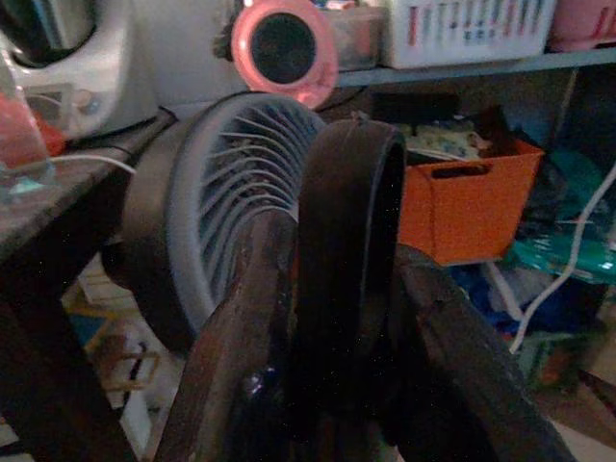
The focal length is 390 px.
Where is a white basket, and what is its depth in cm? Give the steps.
Location: (437, 33)
Opposite edges: (385, 34), (547, 34)
Size in the image = 547 − 385 = 162 px
Actual size ≈ 21.9 cm
Depth = focal length × actual size / size in the image = 390 × 21.9 / 162 = 52.7 cm
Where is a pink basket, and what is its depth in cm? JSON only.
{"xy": [584, 23], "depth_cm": 55.1}
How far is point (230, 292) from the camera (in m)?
0.066
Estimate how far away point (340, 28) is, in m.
0.522
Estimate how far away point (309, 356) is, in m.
0.064
